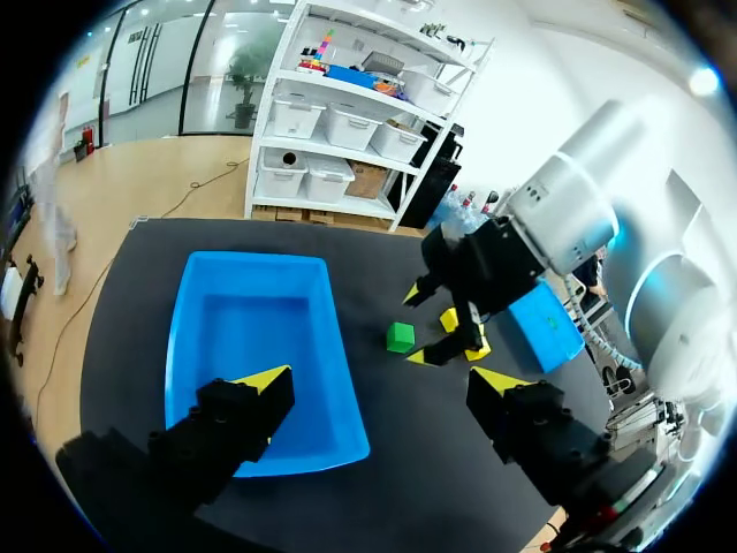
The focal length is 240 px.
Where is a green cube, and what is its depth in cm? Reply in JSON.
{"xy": [400, 336], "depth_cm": 31.6}
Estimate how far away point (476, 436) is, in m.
0.28
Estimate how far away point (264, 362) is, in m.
0.24
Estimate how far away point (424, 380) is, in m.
0.31
